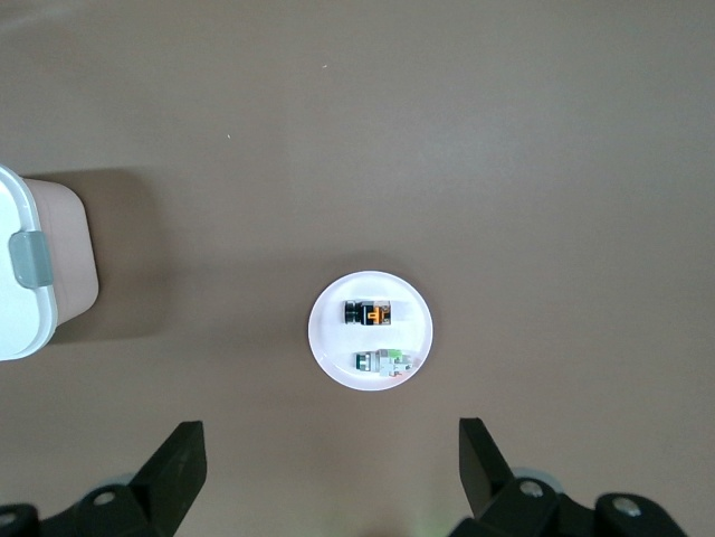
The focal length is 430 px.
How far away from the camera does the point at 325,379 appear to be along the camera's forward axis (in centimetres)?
67.3

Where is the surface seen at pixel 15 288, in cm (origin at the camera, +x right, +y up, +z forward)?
(-40.0, -2.1, 49.7)

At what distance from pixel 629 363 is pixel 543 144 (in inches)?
14.06

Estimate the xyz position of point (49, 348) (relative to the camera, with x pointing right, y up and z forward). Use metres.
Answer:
(-0.491, -0.124, 0.677)

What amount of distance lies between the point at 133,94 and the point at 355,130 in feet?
1.052

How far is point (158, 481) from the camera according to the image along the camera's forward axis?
11.5cm

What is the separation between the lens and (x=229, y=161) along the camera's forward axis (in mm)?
622

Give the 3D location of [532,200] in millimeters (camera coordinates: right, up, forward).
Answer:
(248, 100, 620)

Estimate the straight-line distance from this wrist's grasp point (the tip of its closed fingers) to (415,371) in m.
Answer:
0.499

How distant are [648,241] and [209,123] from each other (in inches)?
25.86

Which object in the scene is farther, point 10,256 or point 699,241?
point 699,241

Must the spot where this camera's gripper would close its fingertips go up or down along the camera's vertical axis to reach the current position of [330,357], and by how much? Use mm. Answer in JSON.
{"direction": "down", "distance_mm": 73}

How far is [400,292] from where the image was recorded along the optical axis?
2.106ft

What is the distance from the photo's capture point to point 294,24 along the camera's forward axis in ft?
1.930

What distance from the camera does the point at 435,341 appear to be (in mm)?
659

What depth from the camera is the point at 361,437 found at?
688 millimetres

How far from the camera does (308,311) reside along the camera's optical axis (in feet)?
2.155

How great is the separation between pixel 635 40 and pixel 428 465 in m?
0.688

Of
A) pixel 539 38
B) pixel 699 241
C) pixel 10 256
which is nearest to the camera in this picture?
pixel 10 256

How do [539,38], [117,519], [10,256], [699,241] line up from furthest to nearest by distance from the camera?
1. [699,241]
2. [539,38]
3. [10,256]
4. [117,519]

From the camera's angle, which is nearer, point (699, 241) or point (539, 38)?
point (539, 38)

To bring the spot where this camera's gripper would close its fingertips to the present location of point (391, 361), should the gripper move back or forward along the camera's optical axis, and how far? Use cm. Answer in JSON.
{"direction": "forward", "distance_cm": 48.3}

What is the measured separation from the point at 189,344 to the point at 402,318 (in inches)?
13.10

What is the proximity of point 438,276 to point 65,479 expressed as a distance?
0.700 metres

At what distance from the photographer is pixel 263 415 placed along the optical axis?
2.251 ft

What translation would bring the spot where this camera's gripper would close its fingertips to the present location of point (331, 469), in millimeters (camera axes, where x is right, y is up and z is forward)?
(-36, -263, 534)

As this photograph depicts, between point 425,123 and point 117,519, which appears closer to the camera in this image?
point 117,519
